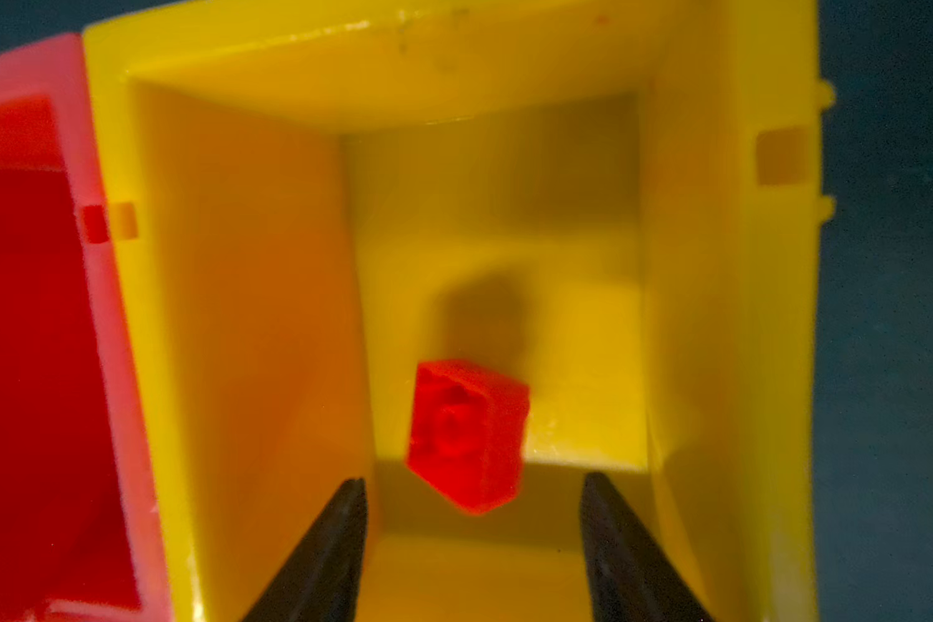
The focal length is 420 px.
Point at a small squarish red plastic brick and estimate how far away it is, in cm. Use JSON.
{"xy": [469, 432], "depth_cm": 12.0}
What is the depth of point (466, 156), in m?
0.14
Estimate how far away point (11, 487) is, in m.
0.15
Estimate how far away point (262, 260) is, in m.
0.11
